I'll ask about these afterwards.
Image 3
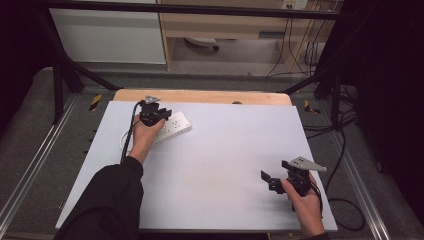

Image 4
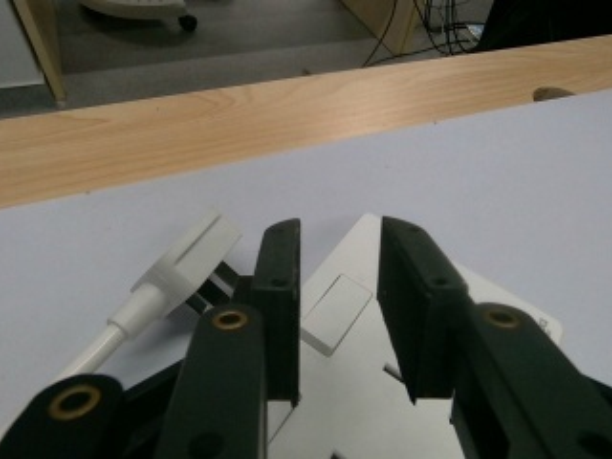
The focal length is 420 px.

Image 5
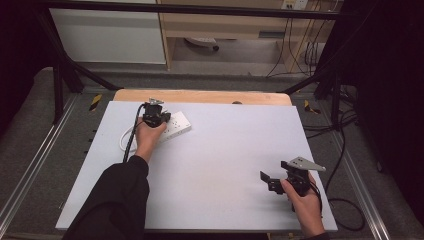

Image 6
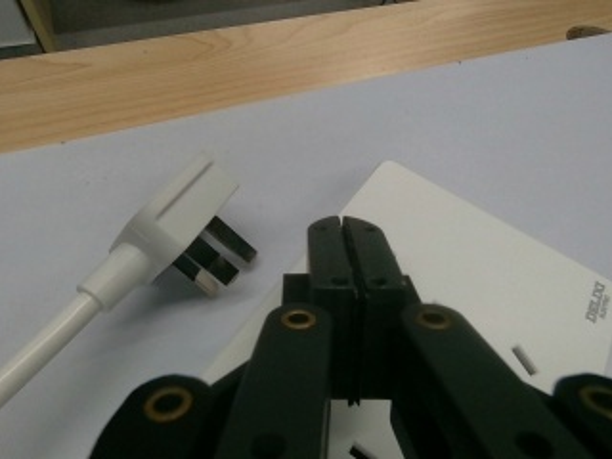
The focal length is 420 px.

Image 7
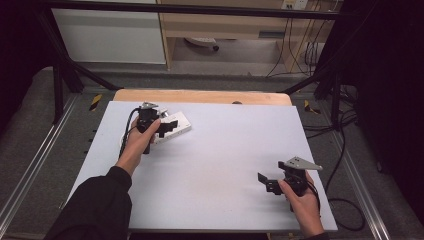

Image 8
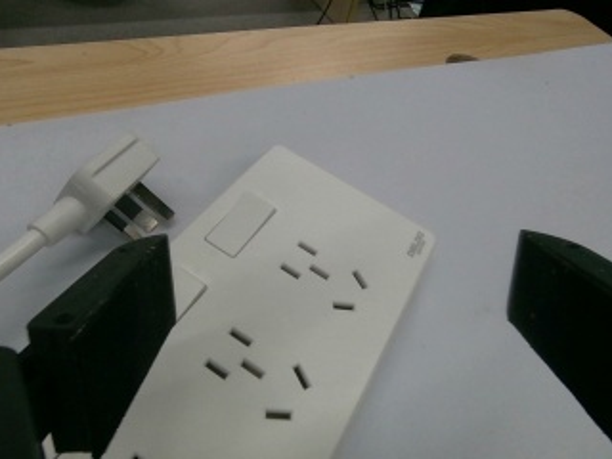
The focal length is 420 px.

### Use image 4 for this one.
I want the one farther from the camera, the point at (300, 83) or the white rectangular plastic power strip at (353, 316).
the point at (300, 83)

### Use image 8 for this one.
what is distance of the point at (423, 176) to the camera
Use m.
0.239 meters

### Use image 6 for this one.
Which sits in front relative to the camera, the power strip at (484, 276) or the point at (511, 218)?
the power strip at (484, 276)

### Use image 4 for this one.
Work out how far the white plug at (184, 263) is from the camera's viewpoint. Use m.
0.136 meters

